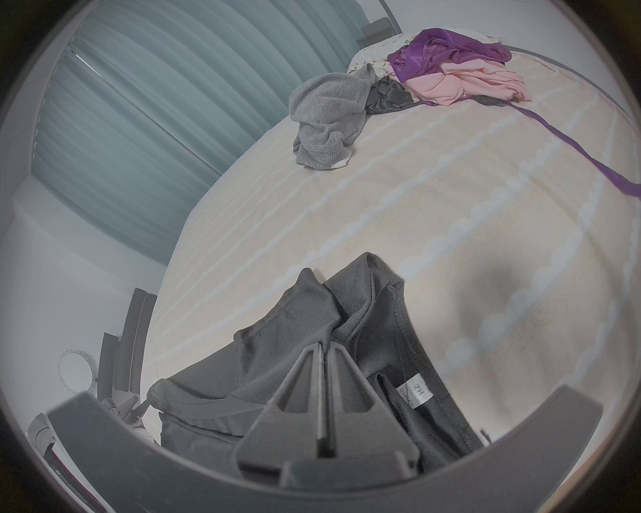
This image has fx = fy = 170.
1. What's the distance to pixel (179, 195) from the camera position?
131.1 centimeters
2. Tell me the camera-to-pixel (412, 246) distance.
14.3 centimeters
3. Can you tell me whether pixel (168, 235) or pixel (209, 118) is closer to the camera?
pixel (209, 118)
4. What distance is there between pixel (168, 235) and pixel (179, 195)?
58.7 centimeters
